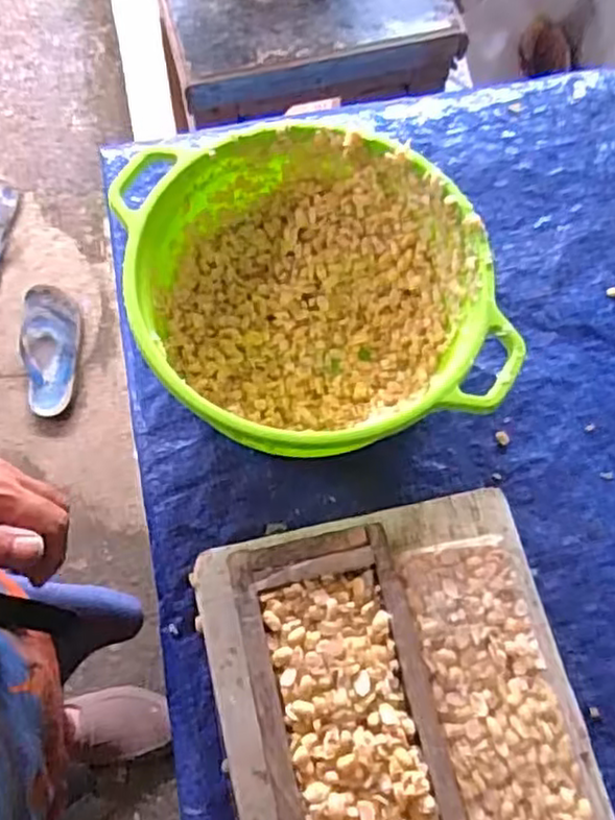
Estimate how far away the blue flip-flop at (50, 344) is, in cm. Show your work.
Opposite edges: (50, 285), (50, 418)
Actual size ≈ 25.8 cm
Size in pixels = 418 − 285 = 133 px
Focal length ≈ 730 px
Depth = focal length × actual size / size in pixels = 730 × 25.8 / 133 = 141.6 cm
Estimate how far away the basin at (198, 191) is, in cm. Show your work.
Opposite edges: (131, 335), (523, 338)
Actual size ≈ 24.5 cm
Size in pixels = √((523 − 131)² + (338 − 335)²) = 392 px
Depth = focal length × actual size / size in pixels = 730 × 24.5 / 392 = 45.6 cm
